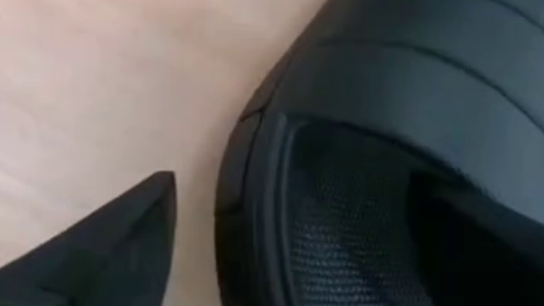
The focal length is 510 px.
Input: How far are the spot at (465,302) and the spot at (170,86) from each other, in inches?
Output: Around 3.9 in
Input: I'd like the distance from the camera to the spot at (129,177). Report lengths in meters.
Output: Around 0.133 m
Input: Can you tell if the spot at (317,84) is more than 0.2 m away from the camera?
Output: No
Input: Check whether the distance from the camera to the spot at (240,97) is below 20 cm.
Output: Yes
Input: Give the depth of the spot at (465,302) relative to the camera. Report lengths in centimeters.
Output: Around 8.6 cm
